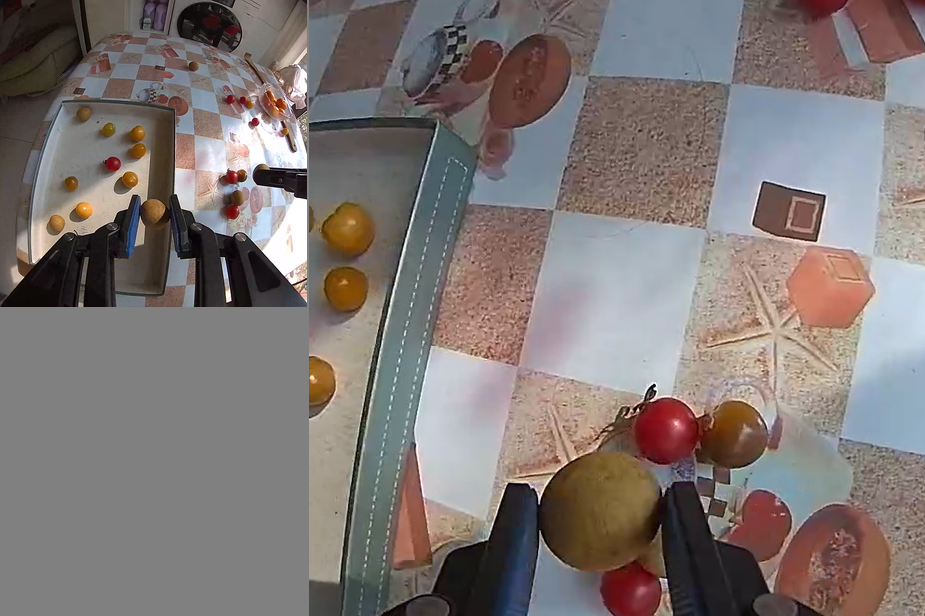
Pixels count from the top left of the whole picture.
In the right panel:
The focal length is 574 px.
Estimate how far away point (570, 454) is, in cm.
21.9
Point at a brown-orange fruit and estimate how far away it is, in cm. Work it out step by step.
Pixel: (735, 432)
Edges: (700, 431), (768, 438)
Apparent size = sqrt((768 - 700)**2 + (438 - 431)**2) = 68 px
Real size ~ 2.3 cm
Depth = focal length * real size / apparent size = 574 * 2.3 / 68 = 19.4 cm
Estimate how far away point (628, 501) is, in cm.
11.3
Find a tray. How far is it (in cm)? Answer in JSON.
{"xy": [411, 319], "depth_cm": 22.8}
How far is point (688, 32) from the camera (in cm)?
22.0
